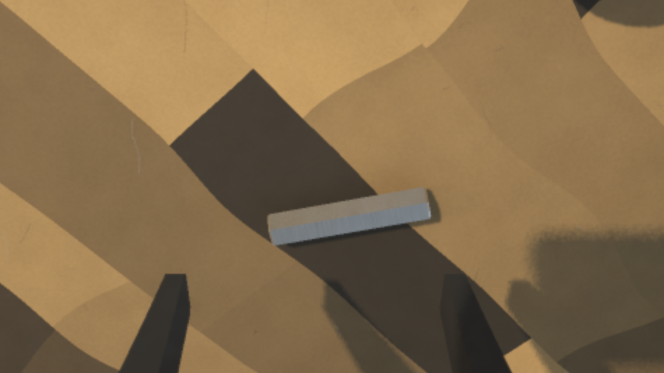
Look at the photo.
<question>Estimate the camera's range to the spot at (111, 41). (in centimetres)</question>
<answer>16.7 cm</answer>
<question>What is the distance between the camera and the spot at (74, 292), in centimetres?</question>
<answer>20.1 cm</answer>
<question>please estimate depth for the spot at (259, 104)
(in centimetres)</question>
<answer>17.4 cm</answer>
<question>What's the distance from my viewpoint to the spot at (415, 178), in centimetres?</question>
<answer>18.4 cm</answer>
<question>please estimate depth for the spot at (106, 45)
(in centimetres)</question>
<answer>16.7 cm</answer>
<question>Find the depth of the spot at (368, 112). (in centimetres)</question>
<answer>17.6 cm</answer>
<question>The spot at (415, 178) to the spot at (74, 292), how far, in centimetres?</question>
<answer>10.5 cm</answer>
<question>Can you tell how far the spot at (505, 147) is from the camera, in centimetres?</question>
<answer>18.0 cm</answer>
